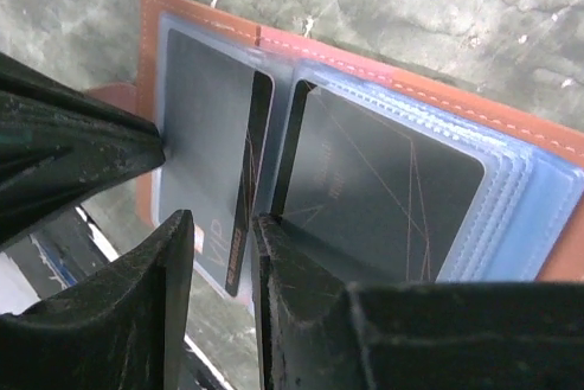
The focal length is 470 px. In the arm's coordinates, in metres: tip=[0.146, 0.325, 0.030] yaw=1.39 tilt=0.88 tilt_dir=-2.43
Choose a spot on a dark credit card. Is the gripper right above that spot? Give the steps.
Dark credit card: at (374, 196)
Where the gripper would land: (248, 207)
Gap right in the picture ≈ 0.044 m
Gap up in the picture ≈ 0.019 m
Picture right, in the arm's axes = (cos(yaw), sin(yaw)) = (cos(1.39), sin(1.39)) = (0.180, 0.984)
Picture up, in the arm's axes = (-sin(yaw), cos(yaw)) = (-0.984, 0.180)
Move = gap right * picture right + gap up * picture up = 0.044 * (0.180, 0.984) + 0.019 * (-0.984, 0.180) = (-0.011, 0.047) m
New position = tip + move = (0.146, 0.325) + (-0.011, 0.047) = (0.135, 0.372) m
Length of the move = sqrt((-0.011)^2 + 0.047^2) = 0.048 m
Lined up (within 0.02 m)? 0.048 >= 0.02, so no
